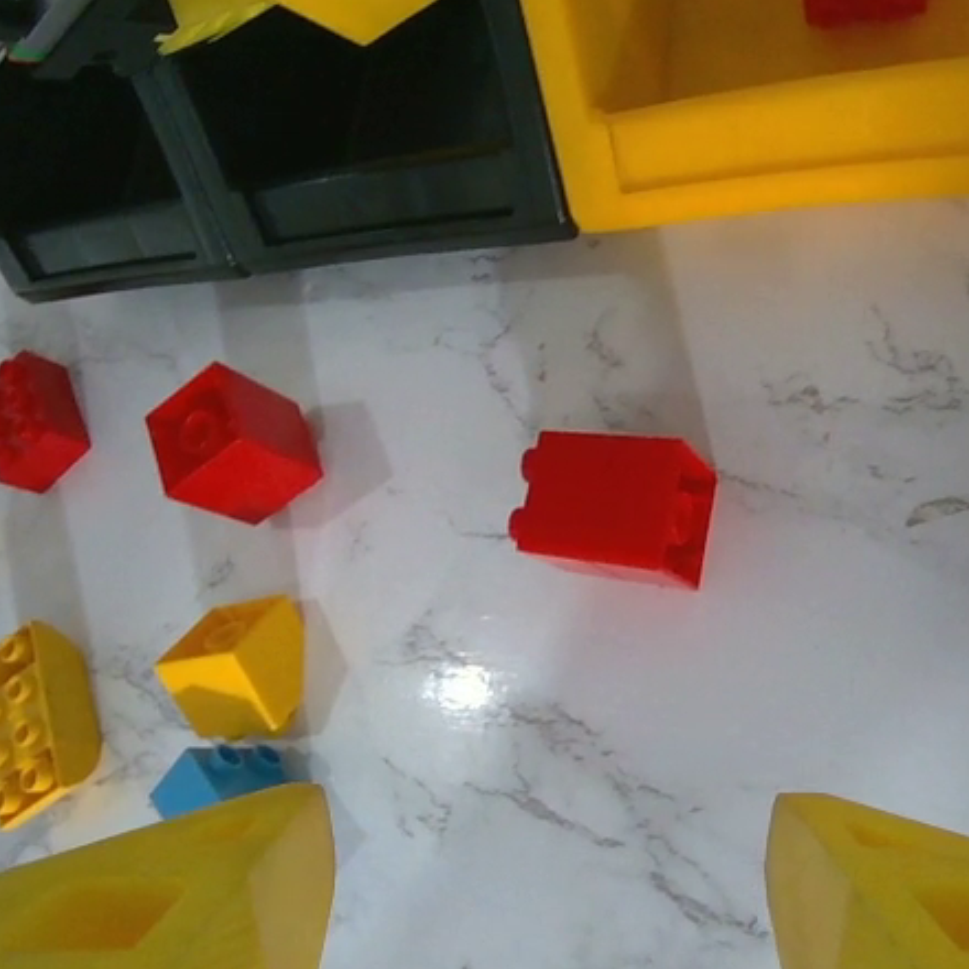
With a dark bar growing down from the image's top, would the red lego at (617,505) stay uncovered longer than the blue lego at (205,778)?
no
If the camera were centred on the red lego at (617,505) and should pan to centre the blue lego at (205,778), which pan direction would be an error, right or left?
right
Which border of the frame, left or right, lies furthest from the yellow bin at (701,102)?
left
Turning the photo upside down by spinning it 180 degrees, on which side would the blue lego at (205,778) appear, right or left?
right
